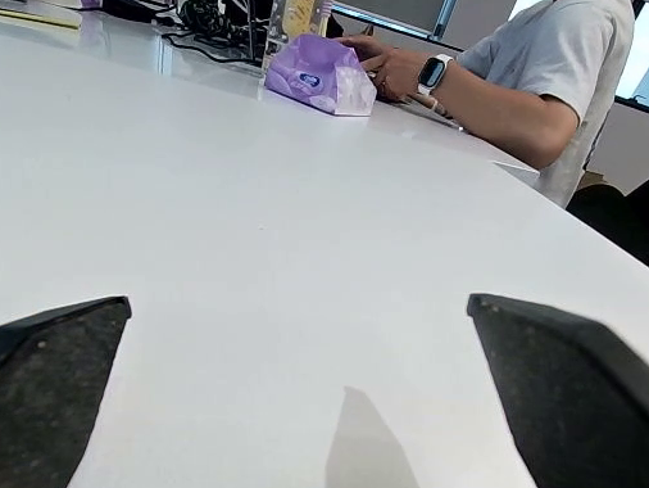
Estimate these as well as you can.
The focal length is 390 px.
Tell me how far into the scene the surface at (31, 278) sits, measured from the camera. Approximately 0.140 metres.
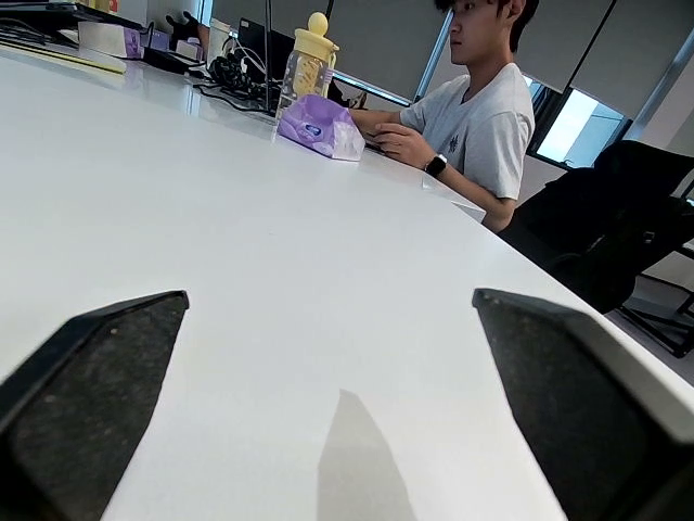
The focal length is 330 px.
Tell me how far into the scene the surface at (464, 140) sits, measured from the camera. Approximately 0.884 metres.
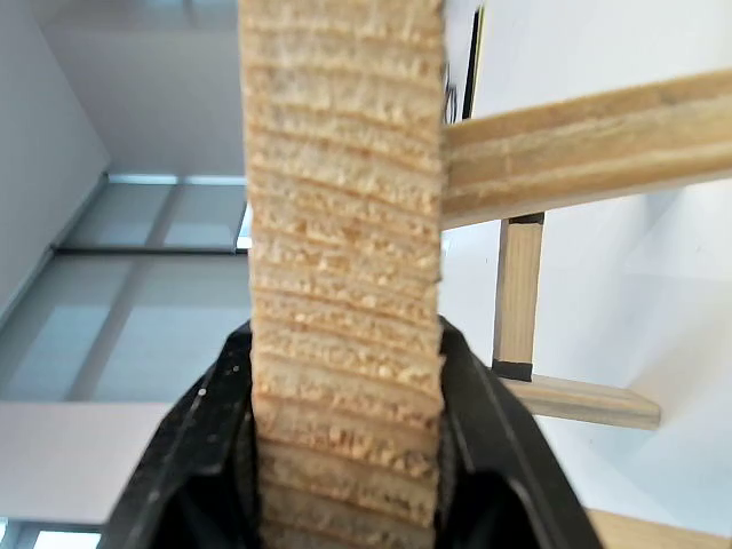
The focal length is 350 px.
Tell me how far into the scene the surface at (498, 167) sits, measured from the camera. Approximately 0.081 metres.
